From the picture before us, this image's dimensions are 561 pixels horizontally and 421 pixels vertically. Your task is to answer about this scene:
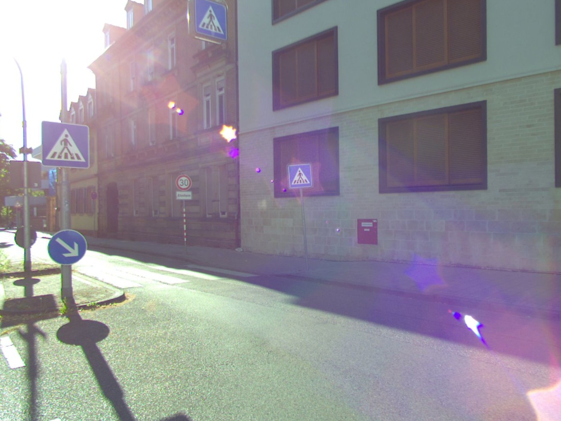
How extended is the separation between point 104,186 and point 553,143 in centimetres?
2768

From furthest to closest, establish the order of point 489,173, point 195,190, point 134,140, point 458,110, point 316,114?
point 134,140 > point 195,190 > point 316,114 > point 458,110 > point 489,173

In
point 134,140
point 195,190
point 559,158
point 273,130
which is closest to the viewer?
point 559,158

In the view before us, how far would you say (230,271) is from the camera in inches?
460

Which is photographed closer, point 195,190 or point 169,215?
point 195,190

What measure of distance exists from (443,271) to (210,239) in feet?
37.3

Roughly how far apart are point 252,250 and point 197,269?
430cm

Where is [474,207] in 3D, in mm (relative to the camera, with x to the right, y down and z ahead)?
(4697, -63, 10103)

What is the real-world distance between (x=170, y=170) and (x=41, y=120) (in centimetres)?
1458

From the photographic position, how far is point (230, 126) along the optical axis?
57.2ft

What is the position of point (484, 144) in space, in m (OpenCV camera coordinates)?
(4.95, -1.55, 10.11)

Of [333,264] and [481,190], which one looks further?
[333,264]

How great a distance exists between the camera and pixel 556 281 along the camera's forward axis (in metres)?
7.63

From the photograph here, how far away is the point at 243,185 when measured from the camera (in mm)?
16664

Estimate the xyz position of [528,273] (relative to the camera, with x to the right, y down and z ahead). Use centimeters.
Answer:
(515, 127, 863)

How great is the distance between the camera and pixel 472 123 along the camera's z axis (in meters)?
10.3

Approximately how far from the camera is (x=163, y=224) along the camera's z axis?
2251 cm

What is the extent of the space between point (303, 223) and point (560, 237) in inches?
297

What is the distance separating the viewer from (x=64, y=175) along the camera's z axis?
39.4m

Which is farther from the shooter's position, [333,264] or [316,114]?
[316,114]

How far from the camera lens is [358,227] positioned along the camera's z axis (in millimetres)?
12656

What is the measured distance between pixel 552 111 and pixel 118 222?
24.7 meters

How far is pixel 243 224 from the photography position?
16.7 m
